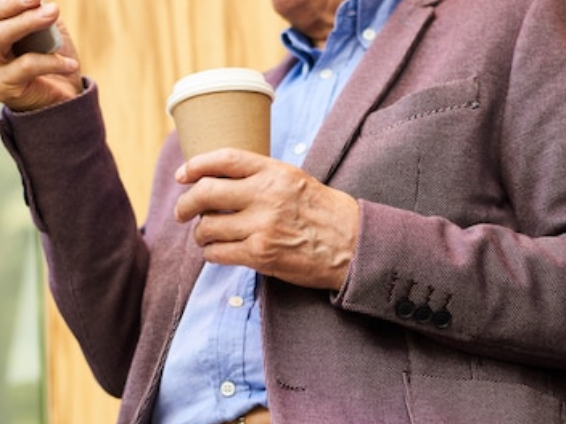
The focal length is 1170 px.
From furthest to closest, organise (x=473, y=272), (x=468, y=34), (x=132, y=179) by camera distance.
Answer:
(x=132, y=179), (x=468, y=34), (x=473, y=272)

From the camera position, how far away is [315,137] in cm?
136

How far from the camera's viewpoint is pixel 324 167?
1314mm

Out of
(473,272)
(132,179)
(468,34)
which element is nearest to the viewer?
(473,272)

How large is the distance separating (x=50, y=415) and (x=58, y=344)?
15cm

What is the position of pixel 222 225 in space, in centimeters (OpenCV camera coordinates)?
(-6, 1, 117)

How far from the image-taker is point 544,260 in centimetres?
118

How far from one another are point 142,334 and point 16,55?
1.23 ft

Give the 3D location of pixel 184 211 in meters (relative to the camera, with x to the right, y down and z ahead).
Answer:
(-0.10, 0.00, 1.18)

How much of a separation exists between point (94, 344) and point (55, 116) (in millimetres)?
329

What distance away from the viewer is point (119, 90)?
2.32m

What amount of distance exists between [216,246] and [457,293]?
0.80 feet

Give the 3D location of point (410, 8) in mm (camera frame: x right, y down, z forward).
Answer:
(158, -253, 1472)

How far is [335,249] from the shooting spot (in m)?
1.16

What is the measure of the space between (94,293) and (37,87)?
0.92ft

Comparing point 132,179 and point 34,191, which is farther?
point 132,179

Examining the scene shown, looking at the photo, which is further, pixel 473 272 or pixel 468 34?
pixel 468 34

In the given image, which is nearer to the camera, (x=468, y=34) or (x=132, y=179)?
(x=468, y=34)

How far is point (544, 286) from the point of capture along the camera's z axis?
45.9 inches

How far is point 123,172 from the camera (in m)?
2.27

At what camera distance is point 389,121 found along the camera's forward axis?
1321 millimetres

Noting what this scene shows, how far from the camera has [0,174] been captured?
2798mm

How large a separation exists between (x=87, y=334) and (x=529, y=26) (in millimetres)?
686
